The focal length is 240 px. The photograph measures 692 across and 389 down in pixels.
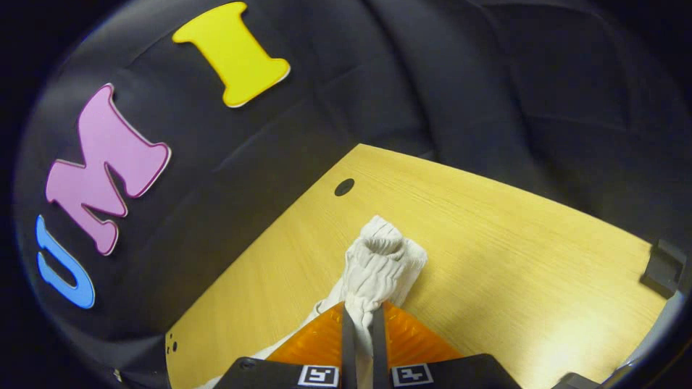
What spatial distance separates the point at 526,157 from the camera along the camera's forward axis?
0.533 m

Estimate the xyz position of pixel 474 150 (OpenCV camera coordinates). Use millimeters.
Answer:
(401, -162, 637)

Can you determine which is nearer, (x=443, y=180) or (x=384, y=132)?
(x=443, y=180)

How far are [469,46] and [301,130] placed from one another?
0.514 metres

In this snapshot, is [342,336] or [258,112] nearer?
[342,336]

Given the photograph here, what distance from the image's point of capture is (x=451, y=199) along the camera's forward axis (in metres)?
0.316

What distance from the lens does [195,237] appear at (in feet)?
1.676

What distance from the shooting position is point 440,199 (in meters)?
0.330

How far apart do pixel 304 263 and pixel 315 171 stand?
13.09 inches

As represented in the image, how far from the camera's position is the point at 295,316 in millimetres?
306

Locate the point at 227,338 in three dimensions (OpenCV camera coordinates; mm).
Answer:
(-252, 329, 342)

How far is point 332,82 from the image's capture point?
21.94 inches

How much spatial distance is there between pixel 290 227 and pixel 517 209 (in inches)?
18.40

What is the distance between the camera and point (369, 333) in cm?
10.5

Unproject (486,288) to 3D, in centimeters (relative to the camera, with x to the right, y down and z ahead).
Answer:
(14.4, 10.9, 18.9)

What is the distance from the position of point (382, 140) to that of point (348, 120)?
0.452ft

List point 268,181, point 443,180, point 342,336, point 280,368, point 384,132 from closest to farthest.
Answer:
point 280,368, point 342,336, point 443,180, point 268,181, point 384,132

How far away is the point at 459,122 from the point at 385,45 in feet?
1.107

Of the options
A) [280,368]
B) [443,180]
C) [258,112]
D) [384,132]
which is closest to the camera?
[280,368]

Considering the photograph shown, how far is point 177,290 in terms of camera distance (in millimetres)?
519

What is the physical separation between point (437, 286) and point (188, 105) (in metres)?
0.569

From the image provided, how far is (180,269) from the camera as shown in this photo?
0.511 m
